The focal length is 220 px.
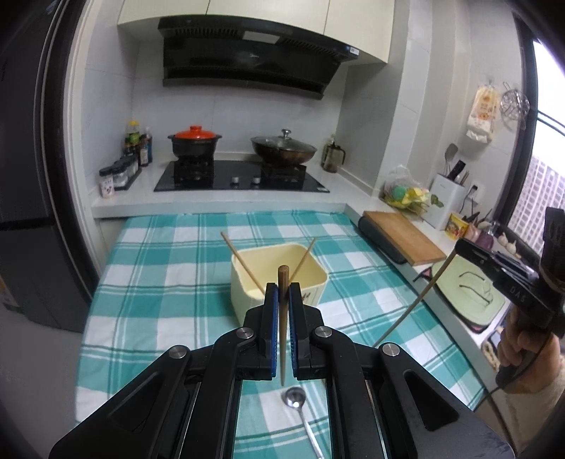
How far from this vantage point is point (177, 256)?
21.04 inches

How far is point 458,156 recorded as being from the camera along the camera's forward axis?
78.9 cm

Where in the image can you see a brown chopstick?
(283, 317)

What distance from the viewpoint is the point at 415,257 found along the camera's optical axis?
1.853 ft

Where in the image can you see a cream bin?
(247,289)

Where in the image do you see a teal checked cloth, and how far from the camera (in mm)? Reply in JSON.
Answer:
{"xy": [159, 282], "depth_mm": 448}

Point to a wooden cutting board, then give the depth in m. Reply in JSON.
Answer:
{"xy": [403, 238], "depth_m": 0.653}

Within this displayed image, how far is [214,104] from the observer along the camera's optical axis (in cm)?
99.2

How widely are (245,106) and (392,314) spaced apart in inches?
46.31

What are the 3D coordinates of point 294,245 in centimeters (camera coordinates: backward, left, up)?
(-45.4, -2.8, -2.6)

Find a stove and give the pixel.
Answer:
(240, 176)

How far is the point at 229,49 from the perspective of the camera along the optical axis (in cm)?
70.1

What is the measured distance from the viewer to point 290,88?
101.0 centimetres

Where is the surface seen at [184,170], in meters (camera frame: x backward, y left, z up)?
(-0.834, 0.406, 0.266)

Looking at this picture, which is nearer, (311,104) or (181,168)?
(181,168)

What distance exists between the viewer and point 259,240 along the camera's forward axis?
65.7cm

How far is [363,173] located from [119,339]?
1.202 metres

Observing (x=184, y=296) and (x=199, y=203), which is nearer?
(x=184, y=296)

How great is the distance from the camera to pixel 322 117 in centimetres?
120.4

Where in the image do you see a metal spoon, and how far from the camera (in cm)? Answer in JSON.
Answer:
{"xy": [295, 397], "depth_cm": 27.4}

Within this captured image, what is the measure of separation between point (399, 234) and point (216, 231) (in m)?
0.610

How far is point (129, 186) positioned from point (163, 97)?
557 millimetres

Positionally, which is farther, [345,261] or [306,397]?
[345,261]
